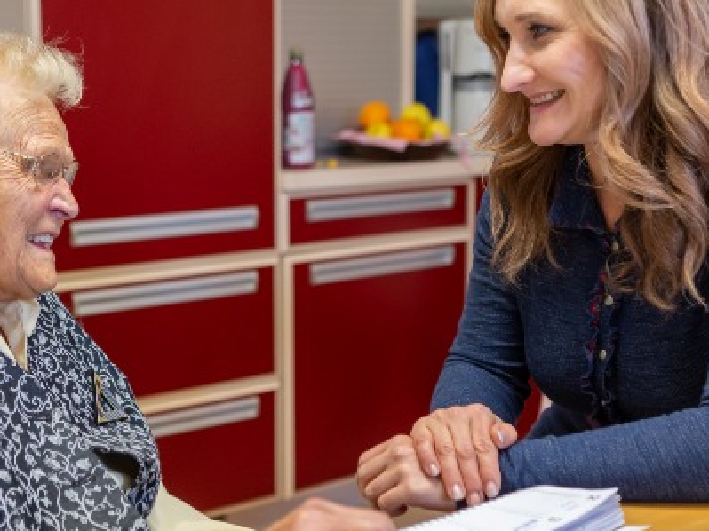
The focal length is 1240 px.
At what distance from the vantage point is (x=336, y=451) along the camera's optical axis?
3206 millimetres

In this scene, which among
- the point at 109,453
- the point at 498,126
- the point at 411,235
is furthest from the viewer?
the point at 411,235

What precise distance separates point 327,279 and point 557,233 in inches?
63.5

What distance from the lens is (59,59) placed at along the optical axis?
1.38 m

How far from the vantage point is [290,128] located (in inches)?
120

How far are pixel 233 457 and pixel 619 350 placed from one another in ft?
5.48

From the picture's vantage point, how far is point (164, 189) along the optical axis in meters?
2.75

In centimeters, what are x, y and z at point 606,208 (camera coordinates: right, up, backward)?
(30, 7, -148)

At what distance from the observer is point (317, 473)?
318 cm

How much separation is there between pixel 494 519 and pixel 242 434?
192 centimetres

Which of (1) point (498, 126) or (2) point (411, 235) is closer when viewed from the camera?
(1) point (498, 126)

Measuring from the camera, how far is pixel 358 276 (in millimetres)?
3163

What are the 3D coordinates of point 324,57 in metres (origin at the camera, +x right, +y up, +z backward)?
(-0.08, 0.55, -3.26)

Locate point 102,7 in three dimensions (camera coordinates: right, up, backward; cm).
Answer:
(-53, 54, -259)

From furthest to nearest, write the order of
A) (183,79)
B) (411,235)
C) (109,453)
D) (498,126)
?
(411,235) > (183,79) > (498,126) > (109,453)

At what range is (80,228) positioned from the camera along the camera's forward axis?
8.57 ft

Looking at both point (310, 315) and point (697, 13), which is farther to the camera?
point (310, 315)

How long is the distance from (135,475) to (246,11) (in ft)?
5.60

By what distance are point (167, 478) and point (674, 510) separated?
184 cm

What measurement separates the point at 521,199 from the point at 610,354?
0.75 ft

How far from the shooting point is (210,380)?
2915 millimetres

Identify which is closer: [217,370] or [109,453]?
[109,453]

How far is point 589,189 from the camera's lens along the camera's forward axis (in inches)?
58.6
